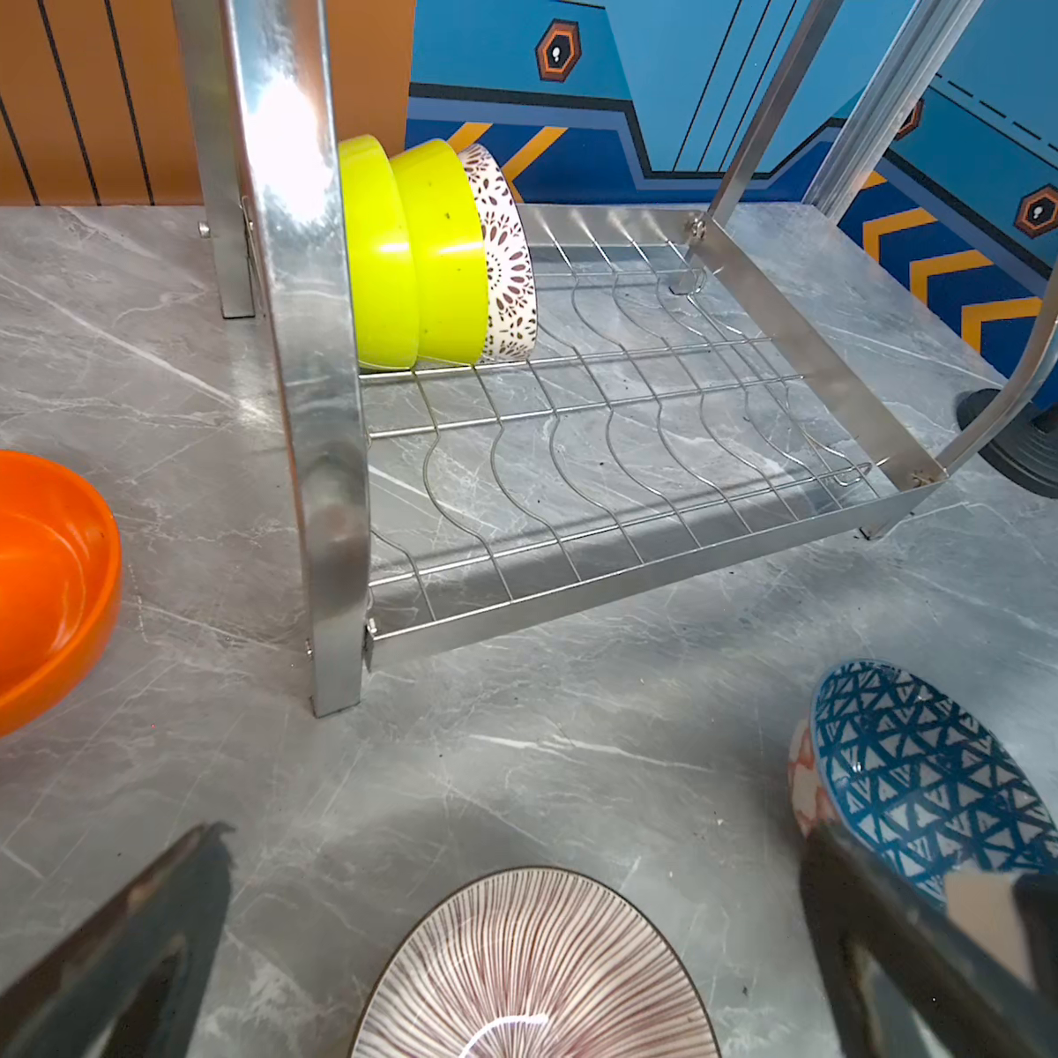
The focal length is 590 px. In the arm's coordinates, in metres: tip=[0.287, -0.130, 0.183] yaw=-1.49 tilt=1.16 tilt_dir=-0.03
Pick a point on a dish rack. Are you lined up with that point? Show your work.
Dish rack: at (511, 494)
Spot straight below the gripper: (430, 936)
Offset right in the picture ≈ 0.038 m
Offset up in the picture ≈ 0.218 m
Picture right, in the arm's axes = (cos(yaw), sin(yaw)) = (cos(-1.49), sin(-1.49)) = (0.081, -0.997)
Picture up, in the arm's axes = (-sin(yaw), cos(yaw)) = (0.997, 0.081)
Move = offset right · picture right + offset up · picture up = 0.038 · (0.081, -0.997) + 0.218 · (0.997, 0.081) = (0.220, -0.020) m
New position = tip + move = (0.287, -0.130) + (0.220, -0.020) = (0.507, -0.150) m
Length of the move = √(0.220² + (-0.020)²) = 0.221 m
Lined up (within 0.02 m)? 0.221 ≥ 0.02, so no
